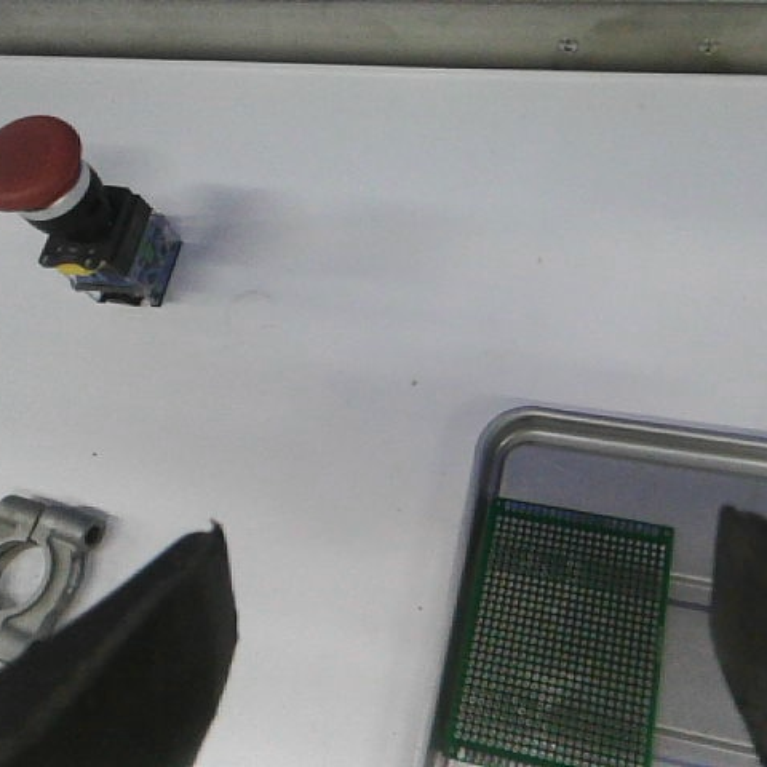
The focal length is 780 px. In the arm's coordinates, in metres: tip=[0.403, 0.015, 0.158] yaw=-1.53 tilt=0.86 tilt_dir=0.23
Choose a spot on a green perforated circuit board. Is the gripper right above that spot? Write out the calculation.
Green perforated circuit board: at (566, 631)
Where the gripper would land: (570, 678)
Error right in the image ≈ 0.000 m
Error up in the image ≈ 0.014 m
Image right, in the arm's axes = (cos(yaw), sin(yaw)) = (cos(-1.53), sin(-1.53)) = (0.041, -0.999)
Image up, in the arm's axes = (-sin(yaw), cos(yaw)) = (0.999, 0.041)
Move = error right × image right + error up × image up = 0.000 × (0.041, -0.999) + 0.014 × (0.999, 0.041) = (0.014, 0.001) m
Target = tip + move = (0.403, 0.015) + (0.014, 0.001) = (0.417, 0.016) m
Length of the move = √(0.014² + 0.001²) = 0.014 m
Lined up (within 0.02 m)? 0.014 < 0.02, so yes
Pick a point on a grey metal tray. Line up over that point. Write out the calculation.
Grey metal tray: at (718, 454)
Where the gripper would land: (570, 678)
Error right in the image ≈ 0.054 m
Error up in the image ≈ 0.067 m
Image right, in the arm's axes = (cos(yaw), sin(yaw)) = (cos(-1.53), sin(-1.53)) = (0.041, -0.999)
Image up, in the arm's axes = (-sin(yaw), cos(yaw)) = (0.999, 0.041)
Move = error right × image right + error up × image up = 0.054 × (0.041, -0.999) + 0.067 × (0.999, 0.041) = (0.069, -0.051) m
Target = tip + move = (0.403, 0.015) + (0.069, -0.051) = (0.472, -0.036) m
Length of the move = √(0.069² + (-0.051)²) = 0.086 m
Lined up to begin with (within 0.02 m)? 0.086 ≥ 0.02, so no
